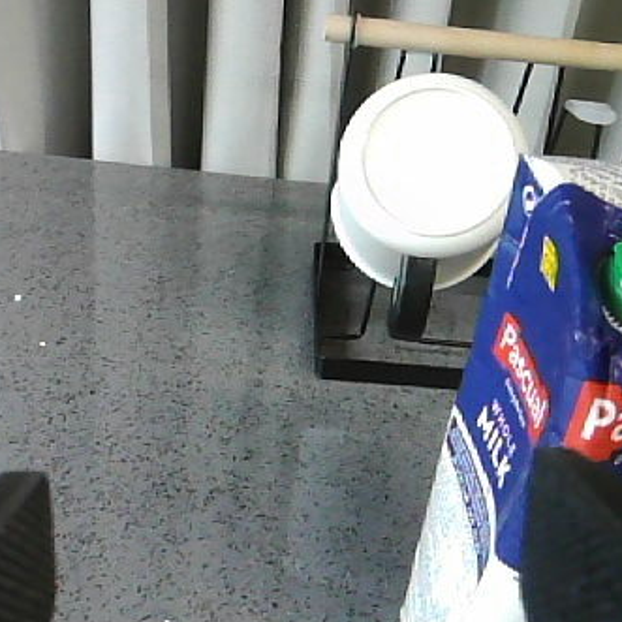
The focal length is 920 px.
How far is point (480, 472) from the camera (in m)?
0.287
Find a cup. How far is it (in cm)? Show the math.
Location: (433, 143)
Opposite edges: (391, 284), (454, 76)
Size in pixels = sqrt((454 - 391)**2 + (284 - 76)**2) = 217 px
True size ~ 10.5 cm
Depth = focal length * true size / size in pixels = 920 * 10.5 / 217 = 44.5 cm
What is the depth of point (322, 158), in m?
0.701
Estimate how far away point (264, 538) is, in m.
0.396
